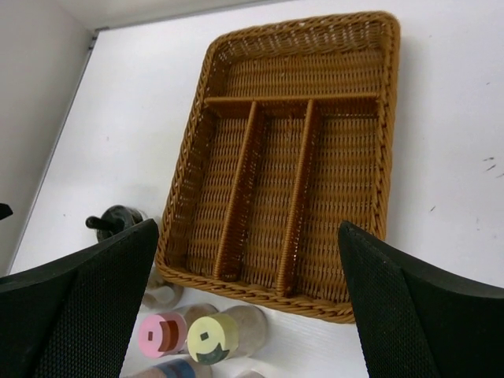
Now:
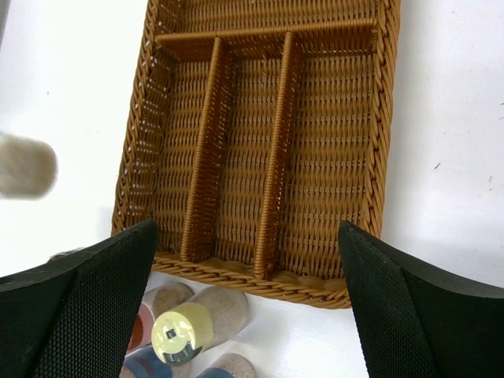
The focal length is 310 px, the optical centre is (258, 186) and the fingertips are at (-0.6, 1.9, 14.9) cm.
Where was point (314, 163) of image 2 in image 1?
[329, 203]
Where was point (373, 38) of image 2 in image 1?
[377, 107]
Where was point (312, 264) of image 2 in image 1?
[325, 290]
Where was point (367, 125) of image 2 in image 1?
[373, 173]
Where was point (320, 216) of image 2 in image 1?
[333, 248]
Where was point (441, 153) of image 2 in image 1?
[435, 199]
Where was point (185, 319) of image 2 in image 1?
[217, 324]
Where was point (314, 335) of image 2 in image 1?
[325, 357]
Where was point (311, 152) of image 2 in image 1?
[326, 194]
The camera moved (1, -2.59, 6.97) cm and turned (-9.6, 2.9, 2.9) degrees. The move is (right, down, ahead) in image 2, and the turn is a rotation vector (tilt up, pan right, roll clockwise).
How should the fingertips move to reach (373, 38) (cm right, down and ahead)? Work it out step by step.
Match in image 1: (377, 107)
Lens distortion: small
Corrected for the turn = (377, 107) rotated by (9.6, -2.9, -2.9) degrees = (360, 45)
Parallax in x = 360 − 373 = -13 px
Pixels from centre = 360 − 258 = 102 px
Depth = (focal length × move right − pixels from centre × move ahead) / parallax = (310 × 1 − 102 × 6.97) / (-13) = (310 − 710.94) / (-13) = -400.94 / (-13) = 30.8 cm
Right of the camera ≈ 11.5 cm
Down from the camera ≈ -14.9 cm
Offset = (right, down, depth) − fingertips = (11.5, -14.9, 30.8) − (-0.6, 1.9, 14.9) = (12.1, -16.8, 15.9) cm
Between the fingers? no
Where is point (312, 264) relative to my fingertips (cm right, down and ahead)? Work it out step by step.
Match in image 1: (325, 290)
Lens distortion: small
Corrected for the turn = (325, 290) rotated by (9.6, -2.9, -2.9) degrees = (310, 231)
Parallax in y = 231 − 264 = -33 px
Pixels from centre = 231 − 186 = 45 px
Depth = (focal length × move down − pixels from centre × move ahead) / parallax = (310 × (-2.59) − 45 × 6.97) / (-33) = (-802.9 − 313.65) / (-33) = -1116.55 / (-33) = 33.8 cm
Right of the camera = (x − centre x) × depth / focal length = (312 − 258) × 33.8 / 310 = 5.9 cm
Down from the camera = (y − centre y) × depth / focal length = (264 − 186) × 33.8 / 310 = 8.5 cm
Offset = (right, down, depth) − fingertips = (5.9, 8.5, 33.8) − (-0.6, 1.9, 14.9) = (6.5, 6.6, 18.9) cm
Between the fingers? no
